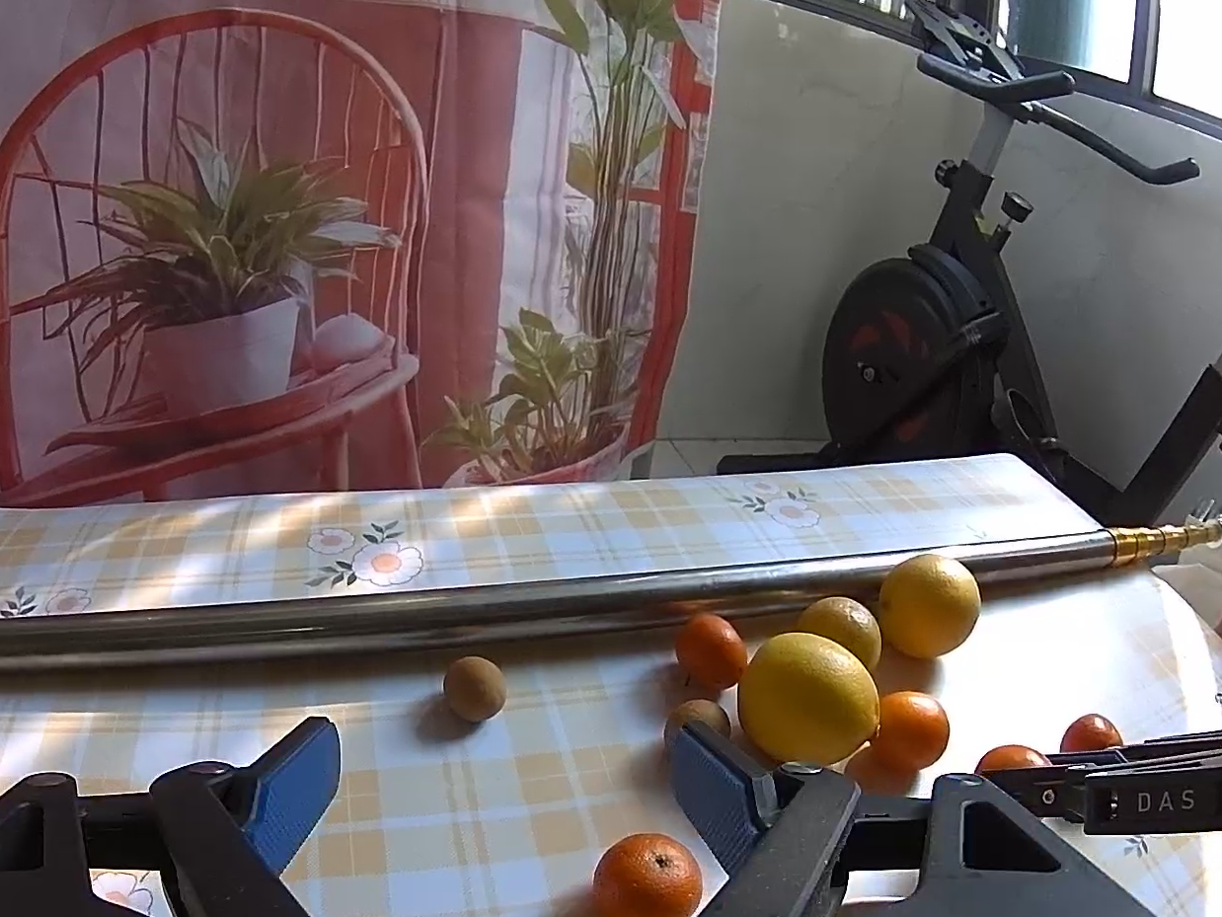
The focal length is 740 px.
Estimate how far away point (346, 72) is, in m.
0.507
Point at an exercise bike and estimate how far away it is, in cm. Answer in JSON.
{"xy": [930, 363], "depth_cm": 108.8}
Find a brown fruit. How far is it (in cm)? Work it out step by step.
Location: (475, 684)
Edge pixels: (474, 656), (474, 722)
Apparent size = 722 - 656 = 66 px
Actual size ~ 2.8 cm
Distance = focal length * actual size / apparent size = 740 * 2.8 / 66 = 31.4 cm
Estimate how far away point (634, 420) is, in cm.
108.0
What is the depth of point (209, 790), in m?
0.093
